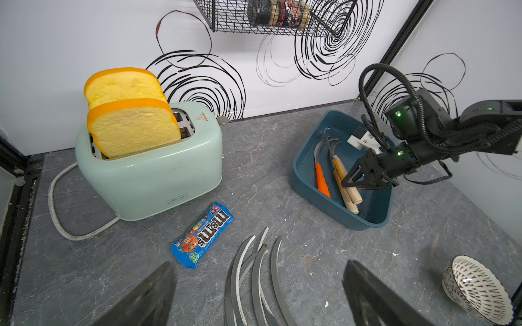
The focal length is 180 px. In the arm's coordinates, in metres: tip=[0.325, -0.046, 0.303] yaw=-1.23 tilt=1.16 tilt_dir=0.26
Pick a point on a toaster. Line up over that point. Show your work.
Toaster: pixel (144, 182)
Where the gripper would land: (227, 306)
Gap right in the picture: about -0.157 m
Gap up in the picture: about 0.145 m
Picture right, in the arm's axes = (cos(yaw), sin(yaw)) = (cos(-1.23), sin(-1.23)) = (0.334, -0.942)
Picture up, in the arm's axes = (-sin(yaw), cos(yaw)) = (0.942, 0.334)
Move = gap right * picture right + gap up * picture up = -0.157 * (0.334, -0.942) + 0.145 * (0.942, 0.334) = (0.084, 0.196) m
Target = tip + move = (0.325, -0.046) + (0.084, 0.196) = (0.409, 0.150) m
Length of the move = sqrt(0.084^2 + 0.196^2) = 0.213 m
Lined up already (within 0.02 m)? 0.213 >= 0.02, so no
